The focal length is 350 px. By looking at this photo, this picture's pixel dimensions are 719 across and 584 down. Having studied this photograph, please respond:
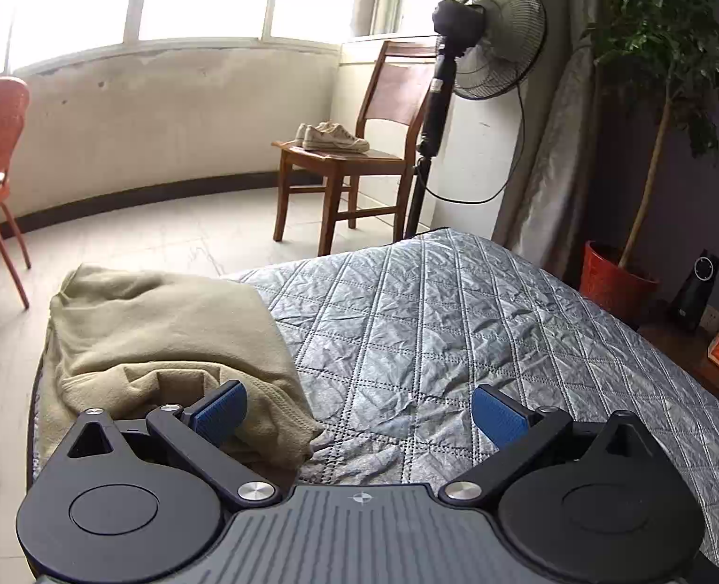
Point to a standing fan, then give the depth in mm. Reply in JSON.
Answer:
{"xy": [484, 48], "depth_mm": 745}

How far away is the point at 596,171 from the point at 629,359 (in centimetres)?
94.3

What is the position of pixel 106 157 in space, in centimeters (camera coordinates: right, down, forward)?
(-139.5, -76.3, 146.8)

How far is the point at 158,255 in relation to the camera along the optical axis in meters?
1.238

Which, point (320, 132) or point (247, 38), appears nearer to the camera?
point (320, 132)

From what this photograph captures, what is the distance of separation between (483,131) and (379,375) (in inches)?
37.43

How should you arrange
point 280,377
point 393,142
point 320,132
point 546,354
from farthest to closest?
point 393,142 → point 320,132 → point 546,354 → point 280,377

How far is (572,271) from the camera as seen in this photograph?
96.2 centimetres

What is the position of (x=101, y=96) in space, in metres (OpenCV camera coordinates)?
(-1.378, -1.069, 1.276)

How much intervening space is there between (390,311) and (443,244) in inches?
9.07

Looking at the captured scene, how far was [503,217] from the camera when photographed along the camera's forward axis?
3.342ft

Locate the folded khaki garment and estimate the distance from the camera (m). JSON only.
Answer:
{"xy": [165, 330], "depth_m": 0.188}

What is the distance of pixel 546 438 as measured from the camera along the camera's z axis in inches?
2.95

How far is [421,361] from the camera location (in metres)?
0.301

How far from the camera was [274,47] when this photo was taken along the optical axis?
166.5 centimetres

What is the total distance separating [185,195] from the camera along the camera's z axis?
184.2cm

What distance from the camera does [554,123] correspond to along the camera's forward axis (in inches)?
33.26

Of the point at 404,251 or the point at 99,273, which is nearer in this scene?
the point at 99,273

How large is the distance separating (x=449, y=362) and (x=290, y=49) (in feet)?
6.996

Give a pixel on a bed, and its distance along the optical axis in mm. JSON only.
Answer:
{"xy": [456, 320], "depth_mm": 364}

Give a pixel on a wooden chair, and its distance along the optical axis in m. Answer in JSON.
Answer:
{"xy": [370, 165], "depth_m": 1.113}
